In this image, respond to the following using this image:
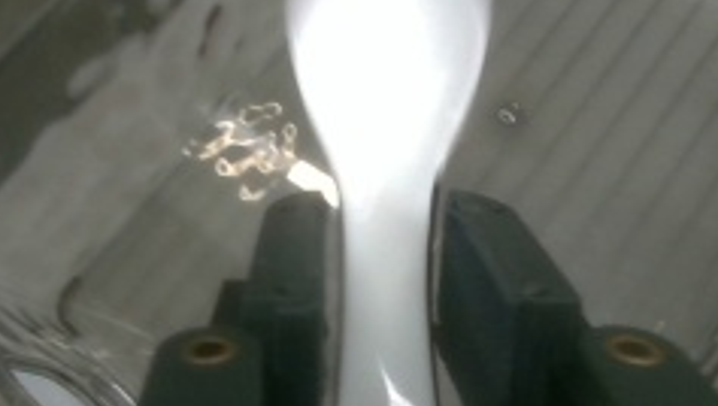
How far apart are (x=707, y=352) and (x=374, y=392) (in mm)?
122

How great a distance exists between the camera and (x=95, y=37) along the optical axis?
149 mm

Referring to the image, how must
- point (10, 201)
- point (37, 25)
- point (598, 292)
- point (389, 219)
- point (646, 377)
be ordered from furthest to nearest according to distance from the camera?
point (598, 292) → point (10, 201) → point (37, 25) → point (389, 219) → point (646, 377)

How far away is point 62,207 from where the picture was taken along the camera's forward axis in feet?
0.571

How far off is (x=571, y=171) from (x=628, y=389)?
0.137m

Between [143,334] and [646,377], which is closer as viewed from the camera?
[646,377]

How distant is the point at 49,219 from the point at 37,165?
21 millimetres

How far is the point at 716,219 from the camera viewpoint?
0.600 feet

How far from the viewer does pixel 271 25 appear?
20.4cm

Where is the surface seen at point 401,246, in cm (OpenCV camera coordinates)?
(0.6, 0.6, 9.2)

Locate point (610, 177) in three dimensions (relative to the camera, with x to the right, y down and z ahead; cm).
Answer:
(7.1, -0.7, 19.0)

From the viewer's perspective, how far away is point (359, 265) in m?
0.091

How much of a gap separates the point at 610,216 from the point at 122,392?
0.144 metres

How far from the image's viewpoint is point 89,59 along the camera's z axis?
0.496 ft

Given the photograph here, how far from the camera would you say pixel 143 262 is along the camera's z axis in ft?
0.637

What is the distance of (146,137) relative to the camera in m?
0.186

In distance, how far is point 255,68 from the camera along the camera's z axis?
0.689 ft

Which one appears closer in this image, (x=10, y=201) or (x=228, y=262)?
(x=10, y=201)

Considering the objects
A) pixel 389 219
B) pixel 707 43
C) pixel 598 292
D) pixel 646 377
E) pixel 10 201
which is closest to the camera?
pixel 646 377

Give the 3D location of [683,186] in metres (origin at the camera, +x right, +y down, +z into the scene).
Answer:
(0.090, -0.005, 0.187)

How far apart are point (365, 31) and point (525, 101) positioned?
122mm
